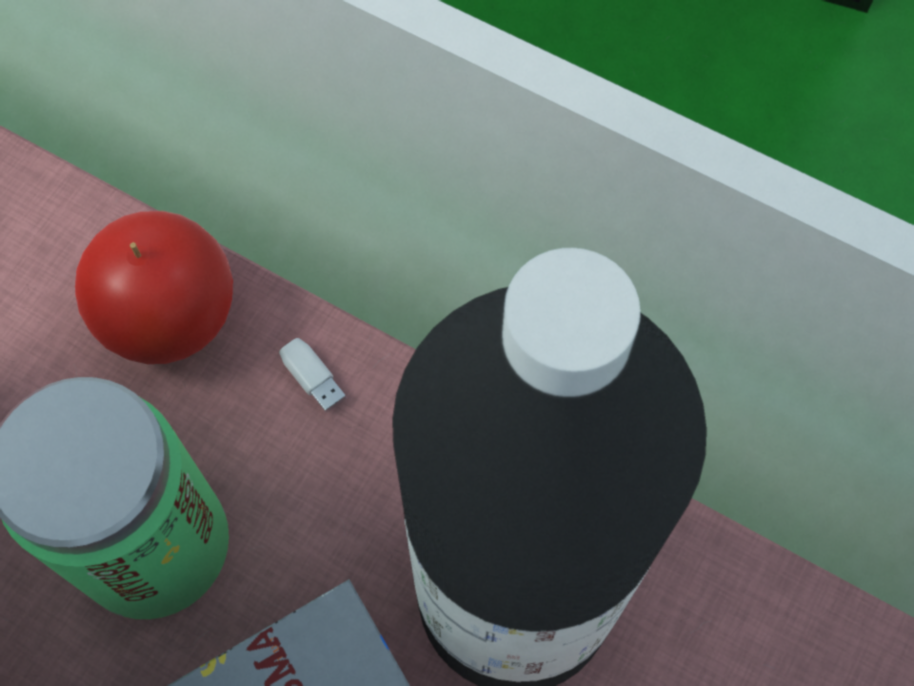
Looking through the camera, point (464, 638) is about 457 millimeters away.
In this photo, of the jar seen at (109, 498) and the bottle seen at (542, 467), the more distant one is the jar.
The depth at the plug seen at (311, 373) is 598 millimeters.
